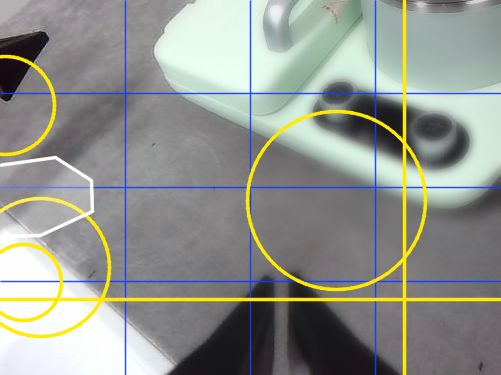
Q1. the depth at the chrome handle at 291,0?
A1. It's about 0.377 metres away.

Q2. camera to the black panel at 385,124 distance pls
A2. Estimated at 0.359 metres.

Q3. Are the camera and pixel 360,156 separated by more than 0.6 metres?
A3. No.

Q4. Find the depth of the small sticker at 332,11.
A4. Somewhere near 0.411 metres.

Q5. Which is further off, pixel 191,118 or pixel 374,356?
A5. I think pixel 191,118.

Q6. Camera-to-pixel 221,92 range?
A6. I'd say 0.421 metres.

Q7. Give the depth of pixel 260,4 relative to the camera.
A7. I'd estimate 0.447 metres.

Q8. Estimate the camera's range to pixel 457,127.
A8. Roughly 0.337 metres from the viewpoint.

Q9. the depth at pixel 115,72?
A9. About 0.614 metres from the camera.

